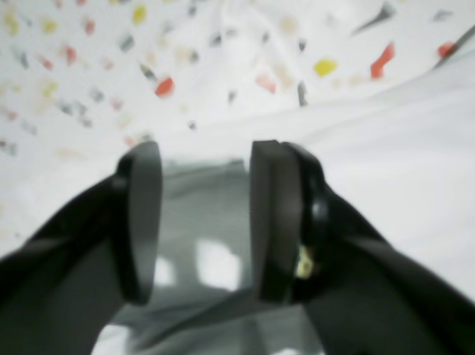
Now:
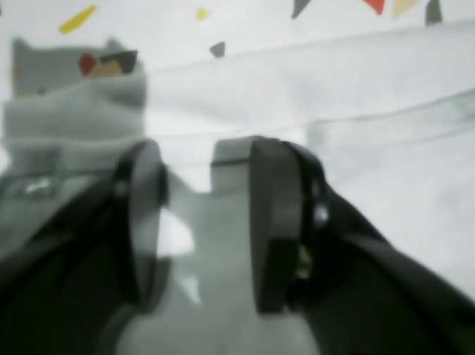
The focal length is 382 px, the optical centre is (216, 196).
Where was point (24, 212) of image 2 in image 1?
hidden
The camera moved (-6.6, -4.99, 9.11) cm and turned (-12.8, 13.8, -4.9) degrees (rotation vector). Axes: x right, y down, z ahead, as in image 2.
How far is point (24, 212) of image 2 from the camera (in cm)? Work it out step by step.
Match in image 1: hidden, so can't triangulate
Depth by eye ≈ 11.1 cm
